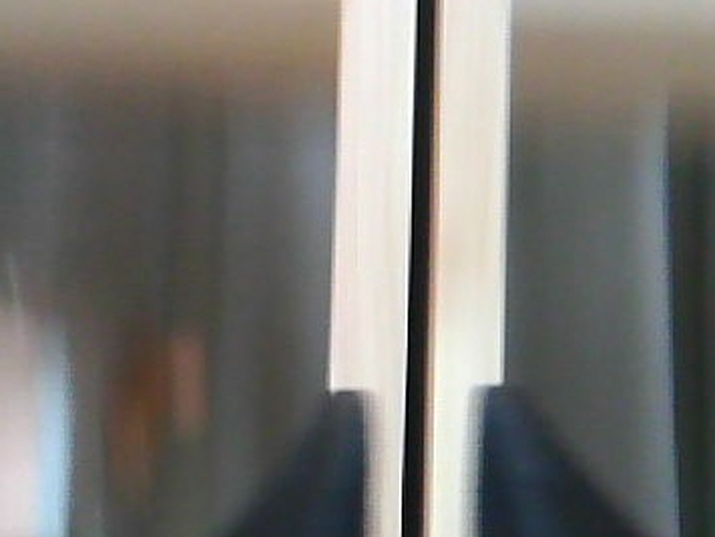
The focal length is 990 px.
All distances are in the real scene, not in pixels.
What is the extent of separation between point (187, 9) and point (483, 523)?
10.71 inches

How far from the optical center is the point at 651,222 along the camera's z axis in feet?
1.861

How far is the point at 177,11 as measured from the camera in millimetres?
342

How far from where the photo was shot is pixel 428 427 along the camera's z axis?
24.8 centimetres

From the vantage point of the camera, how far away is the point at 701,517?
25.39 inches

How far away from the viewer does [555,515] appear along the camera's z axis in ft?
0.278

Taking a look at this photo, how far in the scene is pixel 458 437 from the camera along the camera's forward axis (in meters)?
0.248

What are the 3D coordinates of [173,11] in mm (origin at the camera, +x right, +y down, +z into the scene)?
(-63, -88, 342)

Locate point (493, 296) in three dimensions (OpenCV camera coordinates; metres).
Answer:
(0.033, 0.007, 0.244)

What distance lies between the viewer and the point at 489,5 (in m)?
0.254

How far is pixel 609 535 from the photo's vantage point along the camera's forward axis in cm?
8.2

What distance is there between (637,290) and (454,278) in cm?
34.9

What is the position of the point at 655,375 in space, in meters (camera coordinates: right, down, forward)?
(0.172, 0.062, 0.569)

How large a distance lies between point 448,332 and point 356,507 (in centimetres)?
15.0

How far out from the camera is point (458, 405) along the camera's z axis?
0.247 metres

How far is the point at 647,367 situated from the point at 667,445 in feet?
0.177
